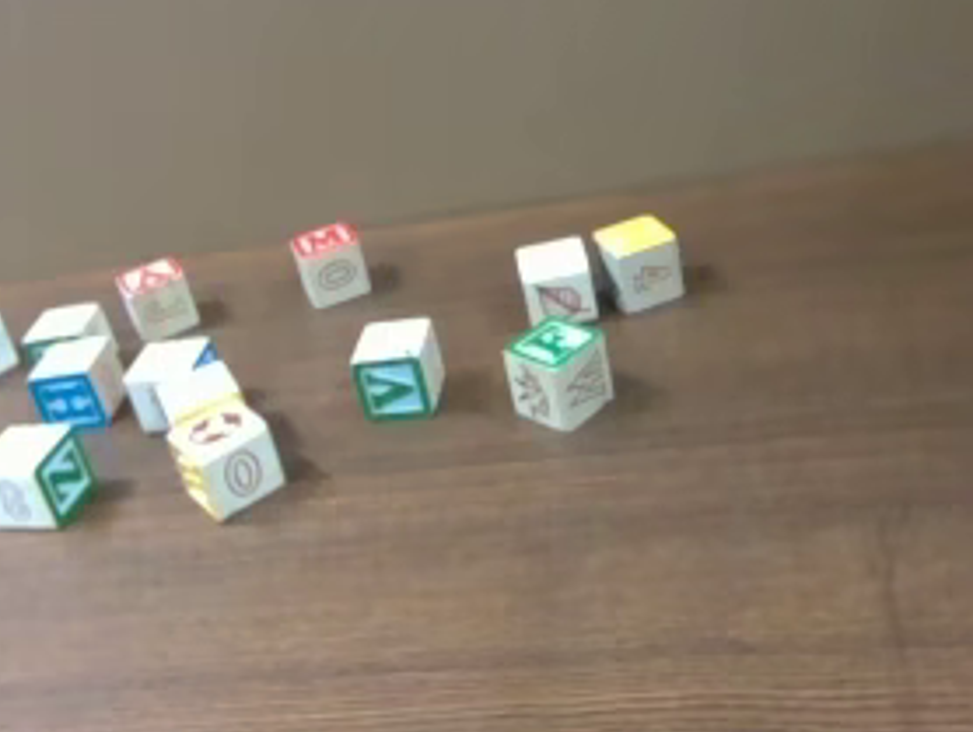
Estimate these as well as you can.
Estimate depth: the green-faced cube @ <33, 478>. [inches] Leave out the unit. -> 17.1
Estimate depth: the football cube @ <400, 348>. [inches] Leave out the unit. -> 18.3
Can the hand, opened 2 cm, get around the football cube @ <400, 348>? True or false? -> False
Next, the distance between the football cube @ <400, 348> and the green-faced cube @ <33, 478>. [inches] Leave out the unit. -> 5.9
